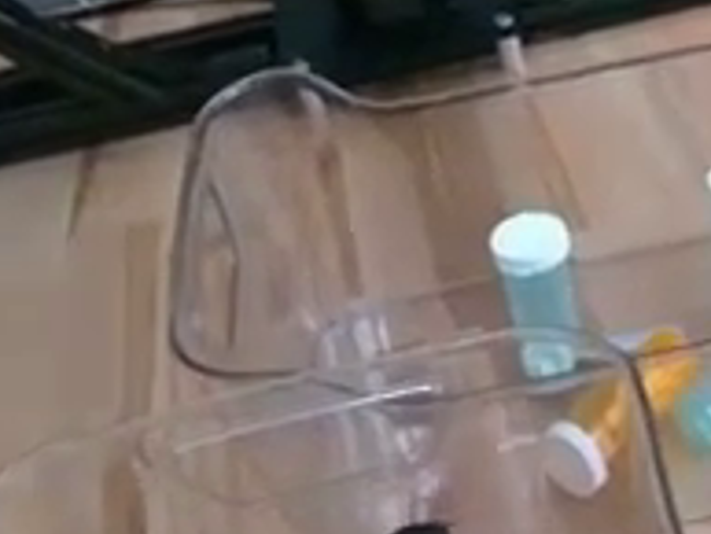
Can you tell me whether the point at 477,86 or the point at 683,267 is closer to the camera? the point at 683,267
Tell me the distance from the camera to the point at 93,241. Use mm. approximately 591 millimetres
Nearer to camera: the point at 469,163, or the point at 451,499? the point at 451,499
